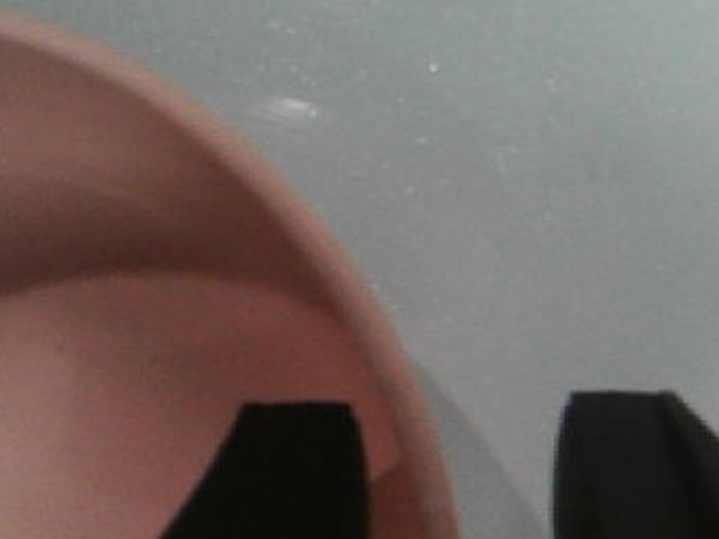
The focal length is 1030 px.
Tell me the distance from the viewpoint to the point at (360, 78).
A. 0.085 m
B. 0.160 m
B
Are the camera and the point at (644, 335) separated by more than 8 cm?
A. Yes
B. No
A
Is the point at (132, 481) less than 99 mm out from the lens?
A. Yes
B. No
B
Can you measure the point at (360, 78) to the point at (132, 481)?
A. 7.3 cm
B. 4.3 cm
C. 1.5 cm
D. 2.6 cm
A
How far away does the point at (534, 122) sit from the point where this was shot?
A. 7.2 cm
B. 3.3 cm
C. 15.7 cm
C
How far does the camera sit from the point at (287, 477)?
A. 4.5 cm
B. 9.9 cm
B
